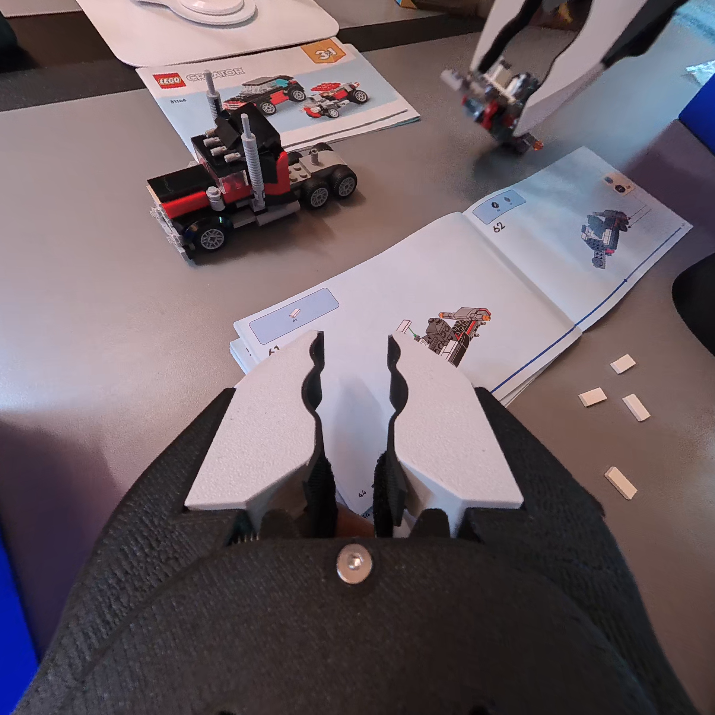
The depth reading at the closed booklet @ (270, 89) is 27.0 centimeters.
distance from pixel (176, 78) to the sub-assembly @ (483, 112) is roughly 25.7 centimeters
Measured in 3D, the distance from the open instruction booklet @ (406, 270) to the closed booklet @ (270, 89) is 22.1 centimeters.
